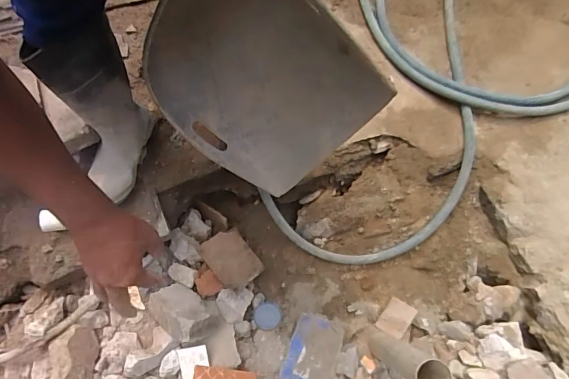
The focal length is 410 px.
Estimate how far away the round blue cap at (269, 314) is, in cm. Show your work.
Endpoints: (253, 316), (282, 316)
Actual size ≈ 5.4 cm
Size in pixels = 282 - 253 = 29 px
Distance from the camera = focal length × actual size / size in pixels = 410 × 5.4 / 29 = 76.3 cm
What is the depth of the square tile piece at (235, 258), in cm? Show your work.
Endpoints: (211, 237), (248, 284)
Actual size ≈ 14.5 cm
Size in pixels = √((248 - 211)² + (284 - 237)²) = 60 px
Distance from the camera = focal length × actual size / size in pixels = 410 × 14.5 / 60 = 99.1 cm
